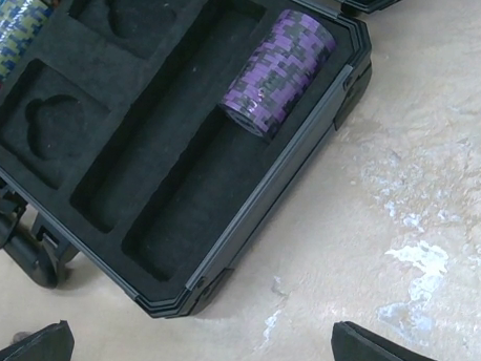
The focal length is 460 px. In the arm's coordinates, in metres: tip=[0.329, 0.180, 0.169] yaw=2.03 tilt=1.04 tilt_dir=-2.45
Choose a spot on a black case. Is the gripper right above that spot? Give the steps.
Black case: pixel (152, 184)
Where the gripper would land: (295, 332)
Offset right in the picture ≈ -0.073 m
Offset up in the picture ≈ 0.090 m
Picture right, in the arm's axes = (cos(yaw), sin(yaw)) = (cos(2.03), sin(2.03)) = (-0.443, 0.896)
Picture up, in the arm's axes = (-sin(yaw), cos(yaw)) = (-0.896, -0.443)
Move = offset right * picture right + offset up * picture up = -0.073 * (-0.443, 0.896) + 0.090 * (-0.896, -0.443) = (-0.048, -0.105) m
Goal = tip + move = (0.329, 0.180) + (-0.048, -0.105) = (0.281, 0.075) m
Distance to move = sqrt((-0.048)^2 + (-0.105)^2) = 0.115 m
Lined up (within 0.02 m)? 0.115 >= 0.02, so no
